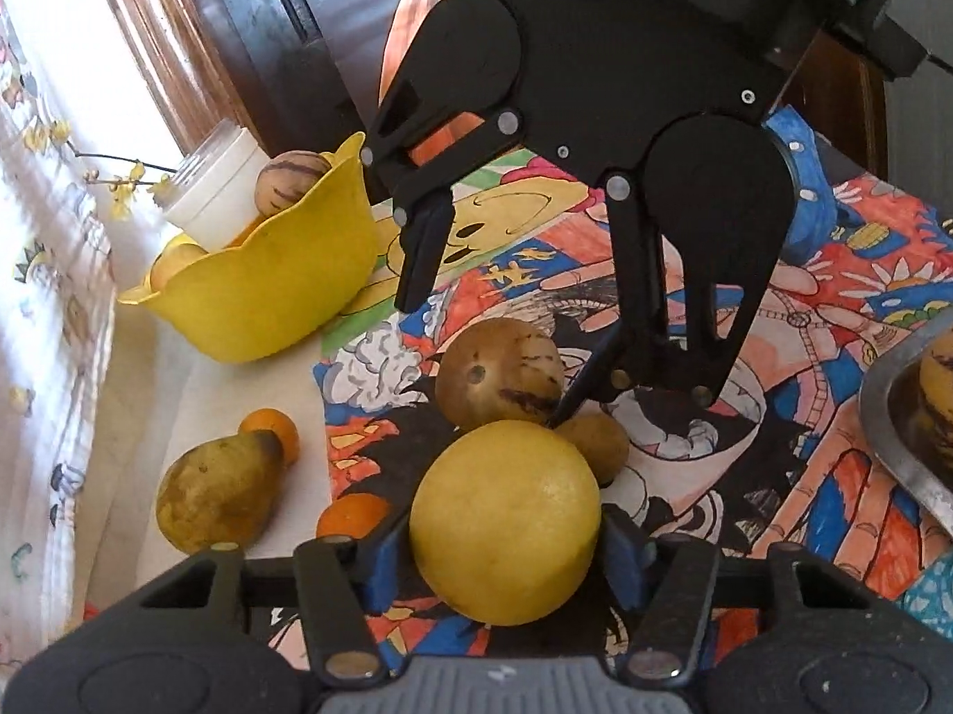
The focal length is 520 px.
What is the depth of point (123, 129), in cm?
34.4
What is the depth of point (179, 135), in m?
0.372
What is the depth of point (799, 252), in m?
0.234
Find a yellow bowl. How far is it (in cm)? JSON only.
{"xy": [277, 285], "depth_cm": 29.4}
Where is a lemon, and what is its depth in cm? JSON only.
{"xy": [505, 523], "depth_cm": 11.8}
